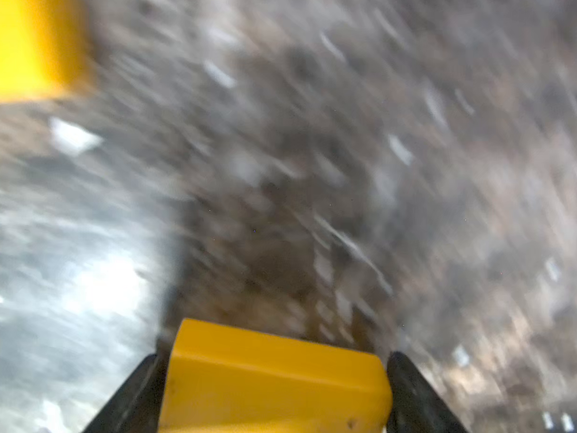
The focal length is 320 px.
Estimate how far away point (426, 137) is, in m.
0.084
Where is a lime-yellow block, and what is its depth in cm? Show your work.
Position in the image: (261, 394)
Endpoints: (166, 381), (387, 417)
Apparent size = sqrt((387 - 166)^2 + (417 - 381)^2) = 224 px
True size ≈ 5.7 cm
Depth = focal length * true size / apparent size = 320 * 5.7 / 224 = 8.1 cm
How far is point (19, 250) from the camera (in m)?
0.085
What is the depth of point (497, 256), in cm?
9.5
